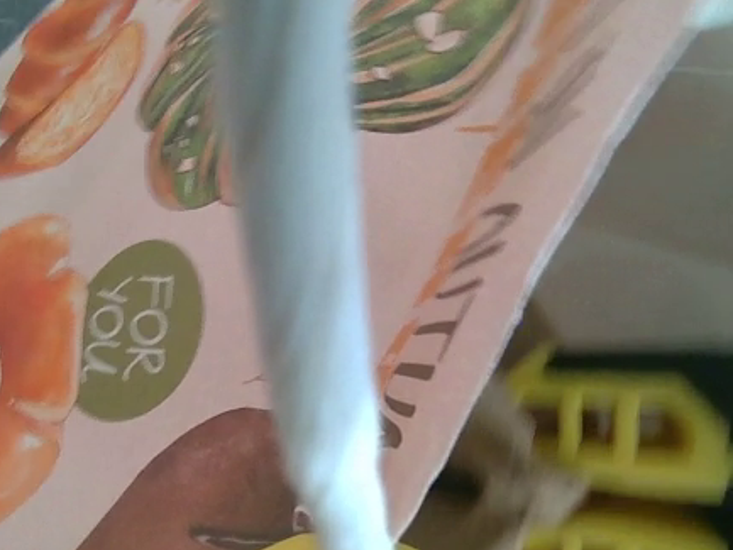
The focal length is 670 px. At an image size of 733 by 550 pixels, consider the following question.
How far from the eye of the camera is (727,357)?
0.374 ft

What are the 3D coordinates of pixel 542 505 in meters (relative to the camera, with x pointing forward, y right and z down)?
(0.120, 0.032, 0.042)

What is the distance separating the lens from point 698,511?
118mm

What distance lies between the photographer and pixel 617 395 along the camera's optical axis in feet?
0.406

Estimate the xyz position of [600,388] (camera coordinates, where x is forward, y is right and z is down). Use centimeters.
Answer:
(12.6, 4.4, 2.1)

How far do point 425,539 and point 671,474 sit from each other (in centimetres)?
4.5

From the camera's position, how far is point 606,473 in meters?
0.121

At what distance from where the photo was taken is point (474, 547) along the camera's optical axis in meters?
0.117

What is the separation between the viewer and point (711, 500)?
118 millimetres

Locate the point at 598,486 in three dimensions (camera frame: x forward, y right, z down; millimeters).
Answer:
(124, 43, 40)

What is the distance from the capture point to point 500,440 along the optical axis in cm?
11.9

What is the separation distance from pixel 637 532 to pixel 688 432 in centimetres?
2.1

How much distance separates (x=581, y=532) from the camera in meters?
0.124

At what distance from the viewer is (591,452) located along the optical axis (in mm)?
125
